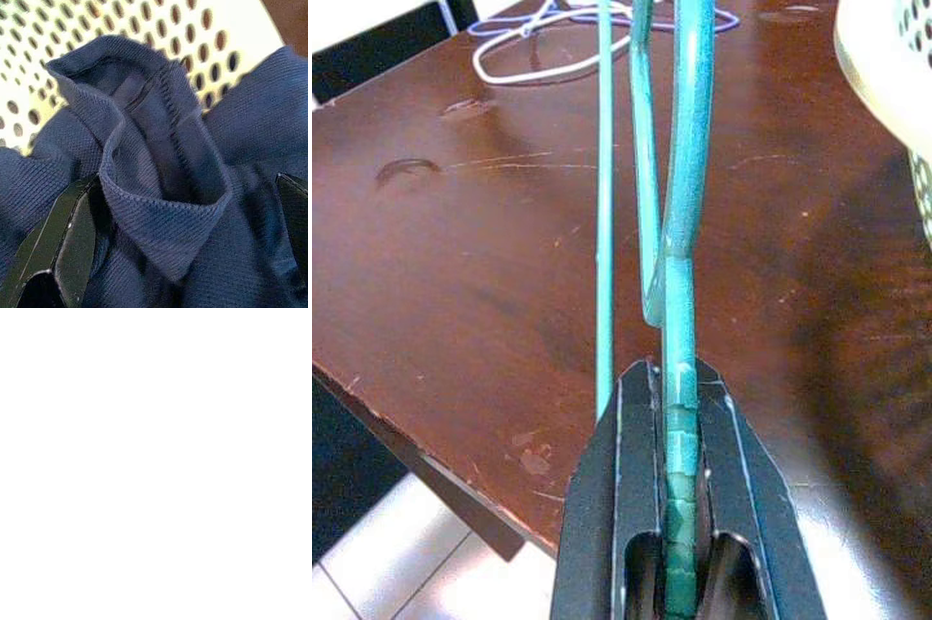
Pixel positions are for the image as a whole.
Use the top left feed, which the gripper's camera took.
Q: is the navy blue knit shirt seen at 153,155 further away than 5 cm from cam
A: Yes.
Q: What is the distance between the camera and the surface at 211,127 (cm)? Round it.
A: 12 cm.
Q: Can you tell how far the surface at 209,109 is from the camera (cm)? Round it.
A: 12 cm.
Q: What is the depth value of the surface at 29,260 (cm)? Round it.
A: 7 cm.
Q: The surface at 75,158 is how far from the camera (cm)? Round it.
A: 10 cm.
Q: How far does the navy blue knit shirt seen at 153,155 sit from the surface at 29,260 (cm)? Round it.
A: 6 cm.
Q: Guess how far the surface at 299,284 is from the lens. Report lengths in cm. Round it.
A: 9 cm.
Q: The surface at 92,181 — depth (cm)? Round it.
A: 9 cm.
